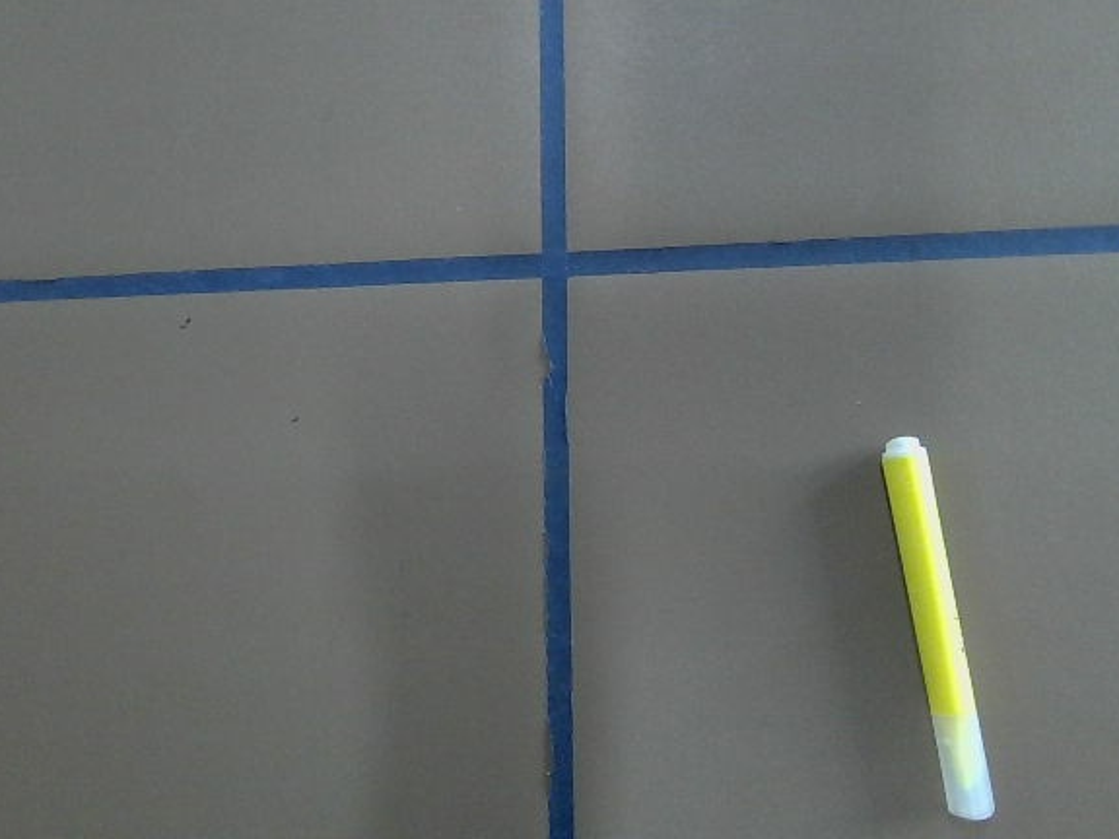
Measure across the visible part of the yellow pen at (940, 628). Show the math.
Physical size: about 1.7 cm
Edges: (913, 634), (960, 625)
Apparent size = sqrt((960 - 913)^2 + (634 - 625)^2) = 48 px
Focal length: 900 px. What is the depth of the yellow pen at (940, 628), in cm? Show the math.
Distance = focal length * physical size / apparent size = 900 * 1.7 / 48 = 31.9 cm
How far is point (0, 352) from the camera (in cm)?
39.9
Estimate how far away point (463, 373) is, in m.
0.37
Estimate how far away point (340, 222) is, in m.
0.38
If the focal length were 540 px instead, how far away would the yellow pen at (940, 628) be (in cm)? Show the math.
Distance = focal length * physical size / apparent size = 540 * 1.7 / 48 = 19.1 cm
